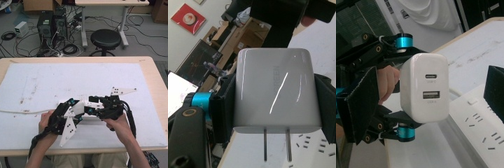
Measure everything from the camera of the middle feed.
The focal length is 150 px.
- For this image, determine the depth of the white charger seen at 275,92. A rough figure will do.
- 9 centimeters
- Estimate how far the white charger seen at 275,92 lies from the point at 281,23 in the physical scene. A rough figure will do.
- 8 centimeters
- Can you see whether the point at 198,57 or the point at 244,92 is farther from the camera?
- the point at 198,57
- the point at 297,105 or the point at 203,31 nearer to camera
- the point at 297,105
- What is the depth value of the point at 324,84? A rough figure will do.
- 8 centimeters
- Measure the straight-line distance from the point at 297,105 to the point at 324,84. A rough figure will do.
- 2 centimeters
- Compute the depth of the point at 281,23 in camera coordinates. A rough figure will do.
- 14 centimeters
